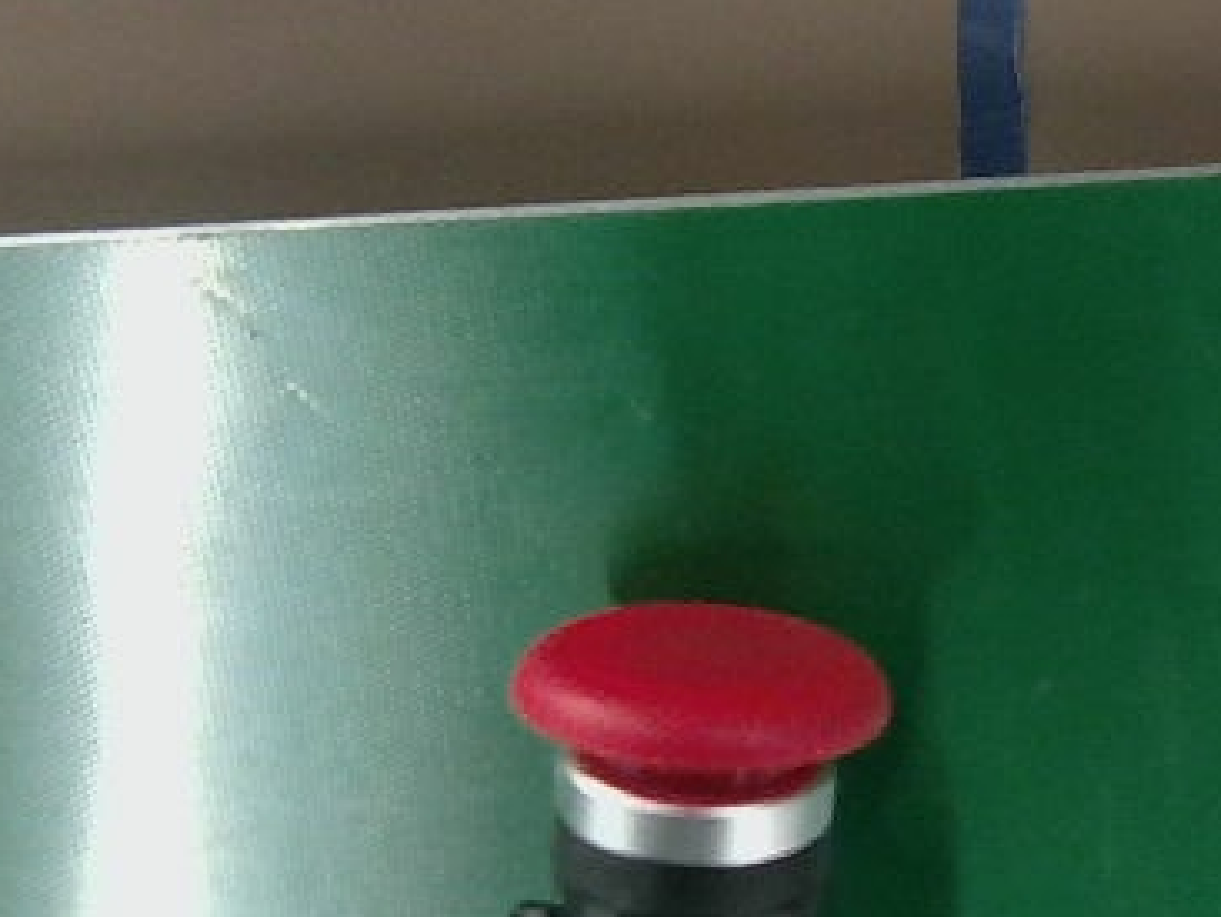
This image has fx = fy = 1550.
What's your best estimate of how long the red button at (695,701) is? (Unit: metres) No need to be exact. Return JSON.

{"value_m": 0.04}

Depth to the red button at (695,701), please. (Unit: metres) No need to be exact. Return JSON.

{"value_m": 0.15}

